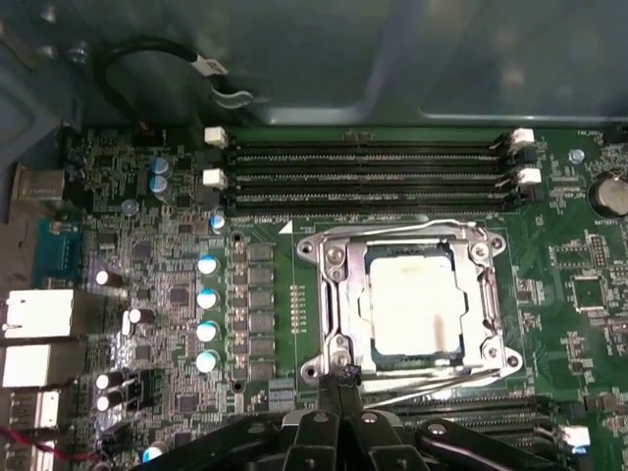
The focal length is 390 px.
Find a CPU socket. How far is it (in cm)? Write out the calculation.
Pixel: (408, 303)
Endpoints: (320, 312), (497, 300)
Size in pixels = √((497 - 320)² + (312 - 300)²) = 177 px
True size ≈ 8.4 cm
Depth = focal length × true size / size in pixels = 390 × 8.4 / 177 = 18.5 cm
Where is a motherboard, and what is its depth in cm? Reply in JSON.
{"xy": [449, 262], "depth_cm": 18.2}
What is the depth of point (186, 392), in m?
0.17
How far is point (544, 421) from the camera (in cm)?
17.1
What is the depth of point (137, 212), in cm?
18.2
